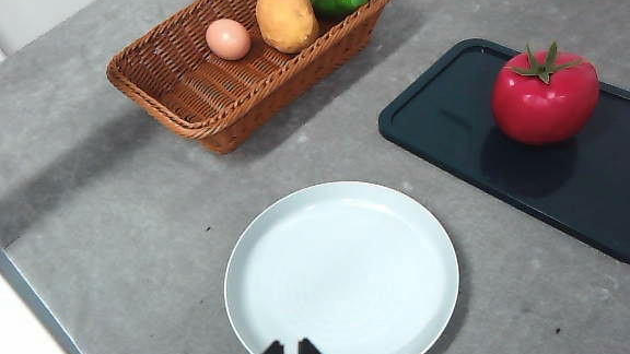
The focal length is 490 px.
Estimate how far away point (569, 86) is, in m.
0.39
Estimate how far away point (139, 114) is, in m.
0.59
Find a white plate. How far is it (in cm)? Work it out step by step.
Location: (347, 267)
Edge pixels: (227, 271), (456, 292)
Apparent size = √((456 − 227)² + (292 − 271)²) = 230 px
True size ≈ 18.4 cm
Depth = focal length × true size ÷ apparent size = 490 × 18.4 ÷ 230 = 39.2 cm
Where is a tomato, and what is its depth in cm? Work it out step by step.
Location: (546, 91)
Edge pixels: (499, 72), (587, 119)
Apparent size = √((587 − 499)² + (119 − 72)²) = 100 px
True size ≈ 7.9 cm
Depth = focal length × true size ÷ apparent size = 490 × 7.9 ÷ 100 = 38.7 cm
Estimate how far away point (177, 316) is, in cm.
42.2
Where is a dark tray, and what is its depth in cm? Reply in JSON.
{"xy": [570, 184], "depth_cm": 41.0}
